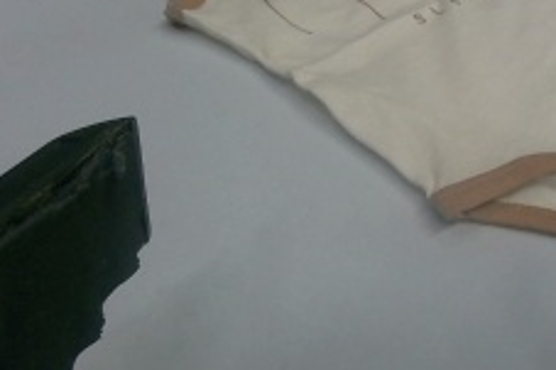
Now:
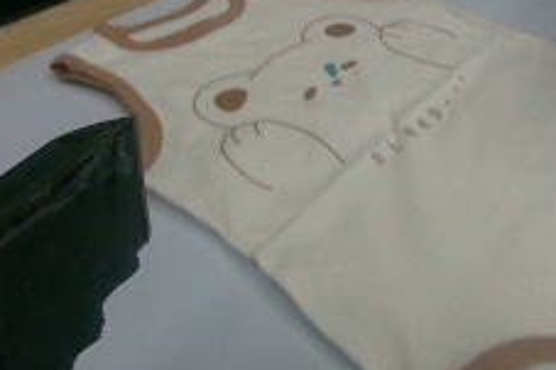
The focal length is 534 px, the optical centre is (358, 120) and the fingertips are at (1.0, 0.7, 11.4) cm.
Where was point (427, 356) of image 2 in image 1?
[460, 159]
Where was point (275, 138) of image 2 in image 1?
out of view
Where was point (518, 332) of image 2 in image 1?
[555, 149]
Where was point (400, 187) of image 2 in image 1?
[440, 39]
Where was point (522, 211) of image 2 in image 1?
out of view
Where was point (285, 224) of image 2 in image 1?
[323, 56]
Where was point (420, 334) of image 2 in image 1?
[453, 143]
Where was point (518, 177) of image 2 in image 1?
out of view
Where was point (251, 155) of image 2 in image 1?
[293, 8]
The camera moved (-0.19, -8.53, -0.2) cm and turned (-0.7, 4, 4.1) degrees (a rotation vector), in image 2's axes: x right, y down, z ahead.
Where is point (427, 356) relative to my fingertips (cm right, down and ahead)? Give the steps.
In image 1: (460, 159)
Lens distortion: small
Without the rotation = (460, 159) rotated by (0.7, -4, -4.1) degrees = (424, 146)
Parallax in y = 146 - 356 = -210 px
Pixels from centre = 146 - 120 = 26 px
Depth = (focal length × move down - pixels from centre × move ahead) / parallax = (534 × (-8.53) - 26 × (-0.2)) / (-210) = (-4555.02 - (-5.2)) / (-210) = -4549.82 / (-210) = 21.7 cm
Right of the camera = (x - centre x) × depth / focal length = (427 - 358) × 21.7 / 534 = 2.8 cm
Down from the camera = (y - centre y) × depth / focal length = (356 - 120) × 21.7 / 534 = 9.6 cm
Offset = (right, down, depth) - fingertips = (2.8, 9.6, 21.7) - (1.0, 0.7, 11.4) = (1.8, 8.9, 10.3) cm
Would the fingertips close on that exact spot? no
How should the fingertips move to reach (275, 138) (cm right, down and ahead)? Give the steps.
In image 1: out of view, so can't triangulate
Depth ≈ 31.7 cm
Right of the camera = (x - centre x) × depth / focal length = (275 - 358) × 31.7 / 534 = -4.9 cm
Down from the camera = (y - centre y) × depth / focal length = (138 - 120) × 31.7 / 534 = 1.1 cm
Offset = (right, down, depth) - fingertips = (-4.9, 1.1, 31.7) - (1.0, 0.7, 11.4) = (-5.9, 0.4, 20.3) cm
Would the fingertips close on that exact spot? no
